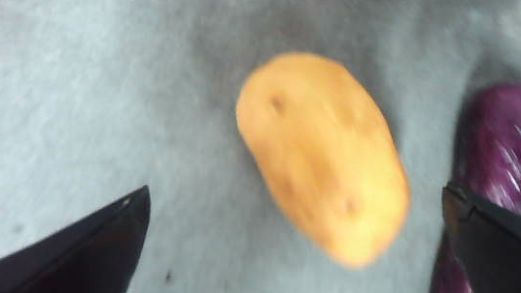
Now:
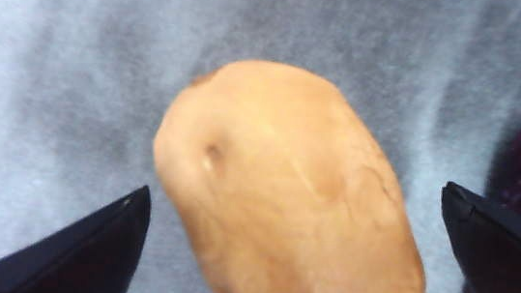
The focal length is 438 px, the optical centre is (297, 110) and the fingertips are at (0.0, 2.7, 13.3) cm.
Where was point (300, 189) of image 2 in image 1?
[328, 119]
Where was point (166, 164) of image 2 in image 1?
[248, 115]
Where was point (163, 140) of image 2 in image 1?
[244, 102]
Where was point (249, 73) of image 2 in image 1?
[293, 60]
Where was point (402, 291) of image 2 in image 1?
[394, 186]
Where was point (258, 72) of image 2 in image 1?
[298, 59]
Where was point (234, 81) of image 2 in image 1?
[285, 65]
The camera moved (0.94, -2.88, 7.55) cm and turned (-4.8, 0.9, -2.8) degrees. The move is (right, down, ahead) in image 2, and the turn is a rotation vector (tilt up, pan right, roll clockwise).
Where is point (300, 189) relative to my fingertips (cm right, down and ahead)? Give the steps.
In image 1: (328, 119)
Lens distortion: small
Without the rotation = (328, 119) rotated by (4.8, -0.9, 2.8) degrees = (322, 84)
Disparity in y = 84 − 189 = -105 px
Pixels from centre = 84 − 110 = -26 px
Depth = (focal length × move down − pixels from centre × move ahead) ÷ disparity = (438 × (-2.88) − (-26) × 7.55) ÷ (-105) = (-1261.44 − (-196.3)) ÷ (-105) = -1065.14 ÷ (-105) = 10.1 cm
Right of the camera = (x − centre x) × depth ÷ focal length = (300 − 297) × 10.1 ÷ 438 = 0.1 cm
Down from the camera = (y − centre y) × depth ÷ focal length = (189 − 110) × 10.1 ÷ 438 = 1.8 cm
Offset = (right, down, depth) − fingertips = (0.1, 1.8, 10.1) − (0.0, 2.7, 13.3) = (0.1, -0.9, -3.2) cm
Between the fingers? no
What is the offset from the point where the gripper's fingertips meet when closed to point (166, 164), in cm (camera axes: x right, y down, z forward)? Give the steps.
In image 1: (248, 115)
Lens distortion: small
Without the rotation = (248, 115) rotated by (4.8, -0.9, 2.8) degrees = (242, 76)
Disparity in y = 76 − 164 = -88 px
Pixels from centre = 76 − 110 = -34 px
Depth = (focal length × move down − pixels from centre × move ahead) ÷ disparity = (438 × (-2.88) − (-34) × 7.55) ÷ (-88) = (-1261.44 − (-256.7)) ÷ (-88) = -1004.74 ÷ (-88) = 11.4 cm
Right of the camera = (x − centre x) × depth ÷ focal length = (166 − 297) × 11.4 ÷ 438 = -3.4 cm
Down from the camera = (y − centre y) × depth ÷ focal length = (164 − 110) × 11.4 ÷ 438 = 1.4 cm
Offset = (right, down, depth) − fingertips = (-3.4, 1.4, 11.4) − (0.0, 2.7, 13.3) = (-3.4, -1.3, -1.9) cm
Between the fingers? no
